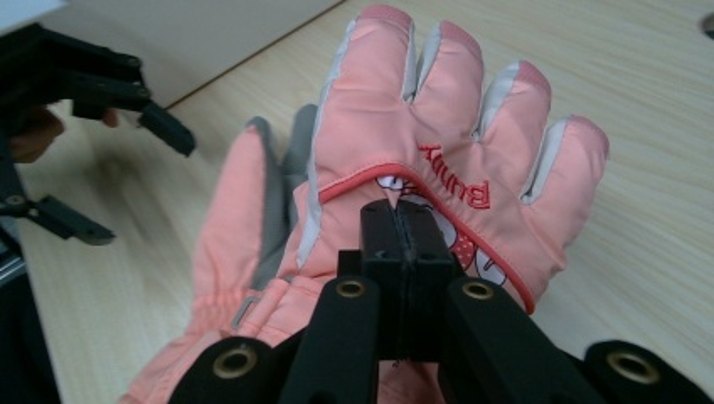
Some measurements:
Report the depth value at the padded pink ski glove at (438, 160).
11.0 centimeters.
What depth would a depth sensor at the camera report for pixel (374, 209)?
9.6 centimeters.
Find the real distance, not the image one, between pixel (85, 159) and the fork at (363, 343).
Fork not visible.
